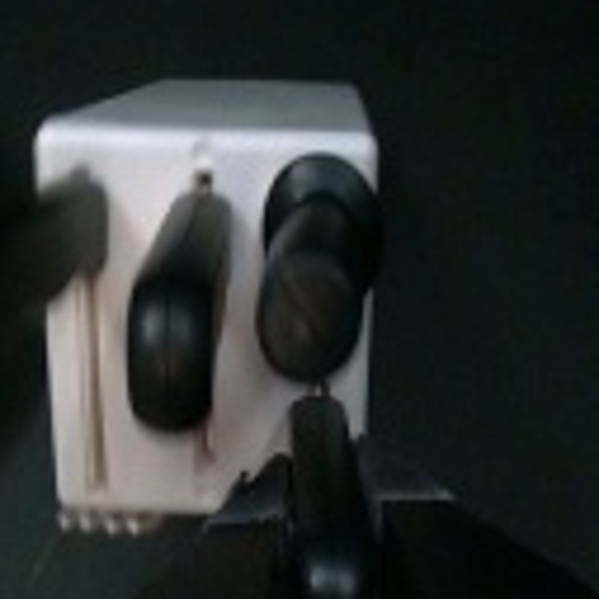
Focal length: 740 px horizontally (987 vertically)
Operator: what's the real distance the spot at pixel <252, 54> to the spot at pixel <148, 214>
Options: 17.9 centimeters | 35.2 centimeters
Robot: 17.9 centimeters
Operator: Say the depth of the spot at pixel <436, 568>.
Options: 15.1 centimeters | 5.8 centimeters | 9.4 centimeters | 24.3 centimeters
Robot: 9.4 centimeters
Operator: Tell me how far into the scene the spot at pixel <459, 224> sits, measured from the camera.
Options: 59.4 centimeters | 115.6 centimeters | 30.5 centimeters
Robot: 30.5 centimeters
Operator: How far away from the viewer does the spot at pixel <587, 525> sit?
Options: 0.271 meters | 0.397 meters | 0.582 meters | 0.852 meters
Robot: 0.271 meters
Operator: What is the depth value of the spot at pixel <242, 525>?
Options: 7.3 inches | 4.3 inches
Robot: 4.3 inches
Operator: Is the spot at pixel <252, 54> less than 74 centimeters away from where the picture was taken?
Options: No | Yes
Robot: Yes
